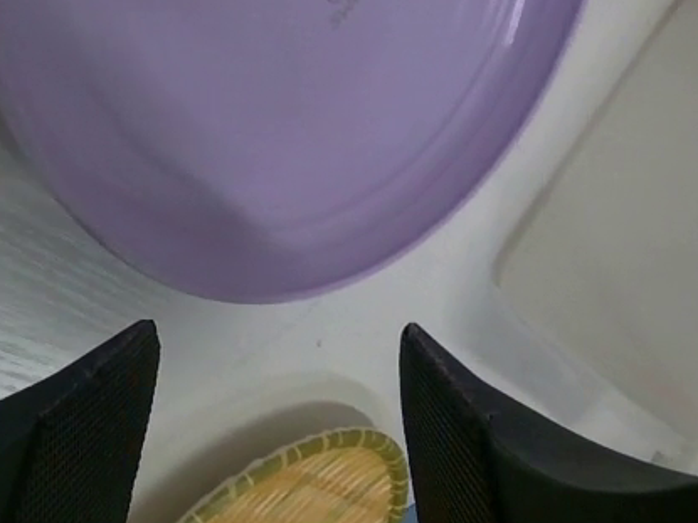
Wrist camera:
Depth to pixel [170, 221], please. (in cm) The camera is 18.4 centimeters from pixel [170, 221].
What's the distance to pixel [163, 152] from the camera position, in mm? I'd say 176 millimeters.
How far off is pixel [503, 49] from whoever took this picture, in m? About 0.243 meters from the camera.
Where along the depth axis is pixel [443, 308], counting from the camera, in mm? 322 millimeters.
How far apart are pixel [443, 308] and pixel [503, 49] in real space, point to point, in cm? approx 12.8 centimeters
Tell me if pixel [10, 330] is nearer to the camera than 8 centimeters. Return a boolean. false
